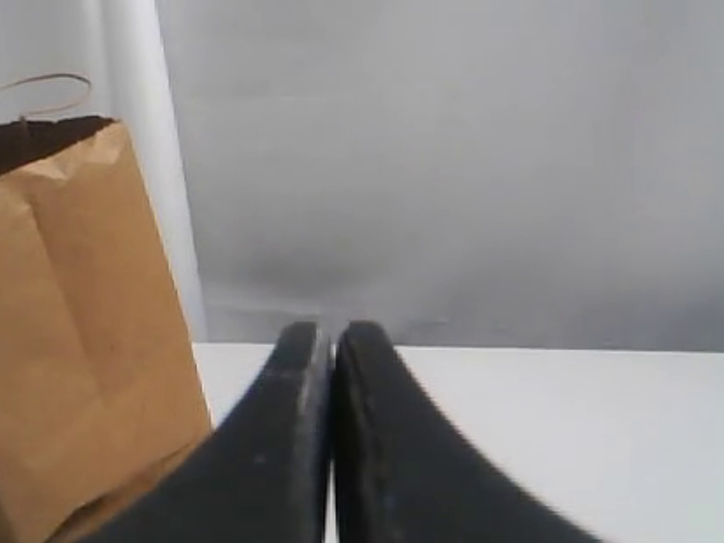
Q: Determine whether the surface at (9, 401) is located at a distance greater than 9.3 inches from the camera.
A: Yes.
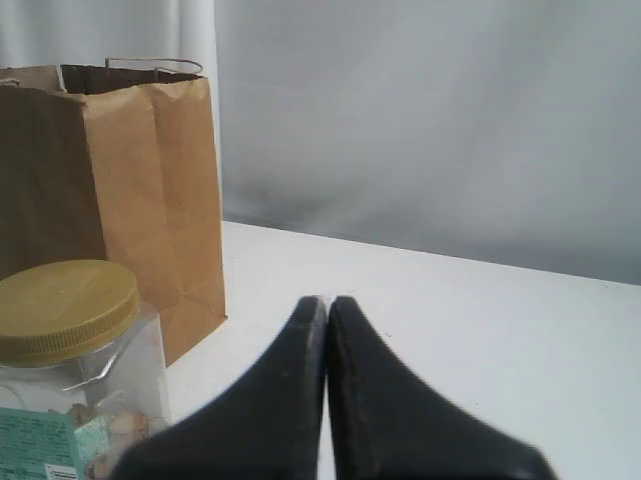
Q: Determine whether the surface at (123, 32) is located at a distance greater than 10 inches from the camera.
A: Yes.
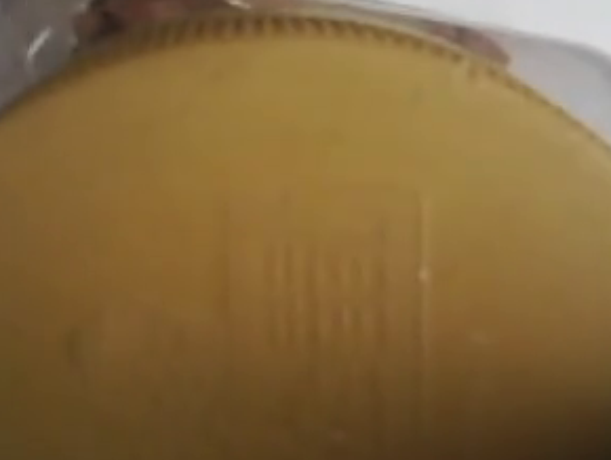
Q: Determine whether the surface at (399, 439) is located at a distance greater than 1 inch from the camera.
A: Yes.
